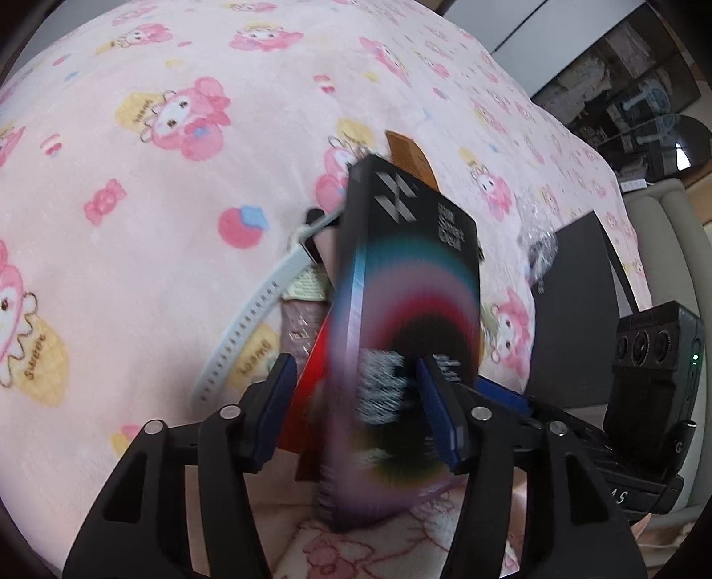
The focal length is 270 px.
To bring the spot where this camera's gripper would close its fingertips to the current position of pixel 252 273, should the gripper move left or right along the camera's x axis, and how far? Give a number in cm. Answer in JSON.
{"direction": "left", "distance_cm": 5.9}

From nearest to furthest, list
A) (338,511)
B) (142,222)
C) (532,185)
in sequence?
1. (338,511)
2. (142,222)
3. (532,185)

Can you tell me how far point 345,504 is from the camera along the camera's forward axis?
0.093 m

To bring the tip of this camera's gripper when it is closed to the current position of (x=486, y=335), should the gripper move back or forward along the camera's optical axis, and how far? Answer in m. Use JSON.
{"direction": "forward", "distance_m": 0.081}

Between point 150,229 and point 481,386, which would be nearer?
point 150,229

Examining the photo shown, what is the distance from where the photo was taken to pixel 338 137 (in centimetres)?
20.4

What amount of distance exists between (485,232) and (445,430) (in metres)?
0.235

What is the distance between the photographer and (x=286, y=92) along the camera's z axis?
189 mm

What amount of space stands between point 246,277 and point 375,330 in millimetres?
82

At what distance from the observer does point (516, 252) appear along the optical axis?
0.286m

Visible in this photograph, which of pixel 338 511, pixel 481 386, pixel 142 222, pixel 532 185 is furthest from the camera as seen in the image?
pixel 532 185

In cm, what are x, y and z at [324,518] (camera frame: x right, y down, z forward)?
(-1.4, 10.4, 9.2)

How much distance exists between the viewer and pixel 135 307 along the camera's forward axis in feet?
0.354

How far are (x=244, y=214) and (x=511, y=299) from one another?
25.0 centimetres

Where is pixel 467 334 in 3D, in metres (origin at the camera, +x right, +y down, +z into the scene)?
(0.065, 0.026, 0.147)

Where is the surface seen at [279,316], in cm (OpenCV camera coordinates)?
(-4.3, 1.5, 15.2)

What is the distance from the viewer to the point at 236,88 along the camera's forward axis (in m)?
0.167

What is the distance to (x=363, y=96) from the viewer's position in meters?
0.228

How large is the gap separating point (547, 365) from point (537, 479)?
8.85 inches

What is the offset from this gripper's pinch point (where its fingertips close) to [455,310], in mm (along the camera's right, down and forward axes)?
(57, -24, 14)

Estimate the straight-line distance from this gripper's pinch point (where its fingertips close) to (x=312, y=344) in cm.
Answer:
2.8

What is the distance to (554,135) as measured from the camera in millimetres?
647

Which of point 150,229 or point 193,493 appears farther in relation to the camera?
point 150,229

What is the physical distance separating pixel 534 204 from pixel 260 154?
0.393 meters

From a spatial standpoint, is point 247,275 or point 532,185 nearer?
point 247,275

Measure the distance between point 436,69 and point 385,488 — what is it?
60.5 cm

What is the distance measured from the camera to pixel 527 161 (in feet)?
1.309
